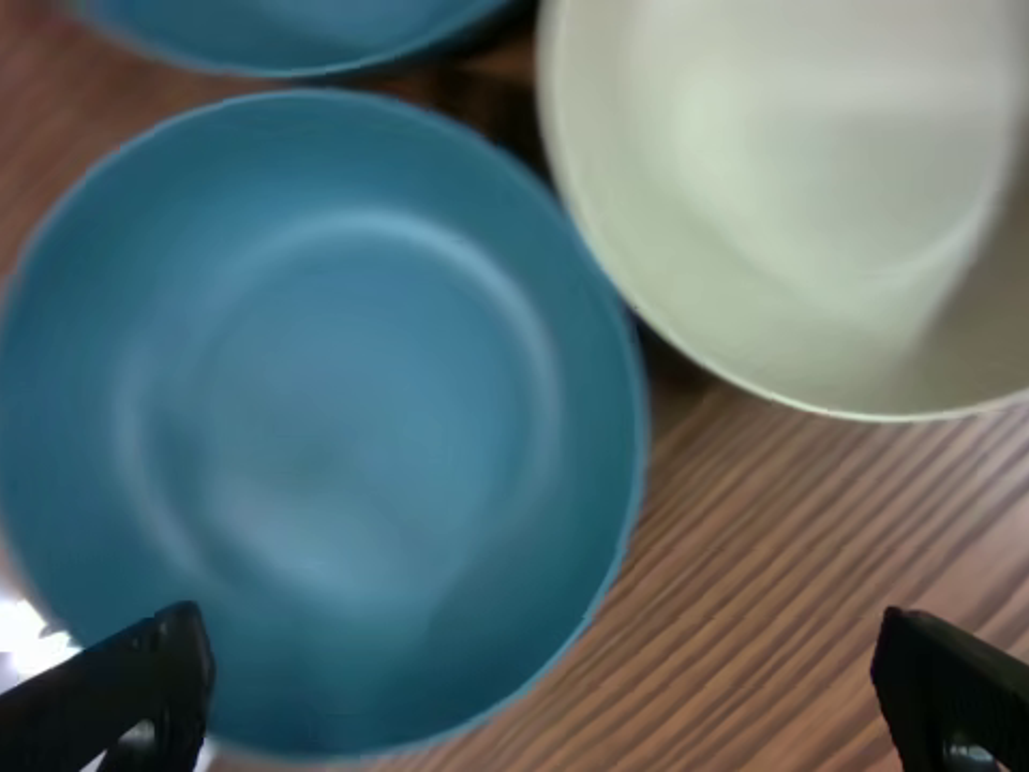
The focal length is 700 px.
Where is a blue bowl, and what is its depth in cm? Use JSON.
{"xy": [311, 408], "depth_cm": 25.2}
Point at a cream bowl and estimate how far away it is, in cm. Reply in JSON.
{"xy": [845, 196], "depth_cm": 24.3}
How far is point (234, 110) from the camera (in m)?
0.204
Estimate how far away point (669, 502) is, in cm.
24.9
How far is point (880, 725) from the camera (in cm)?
24.9
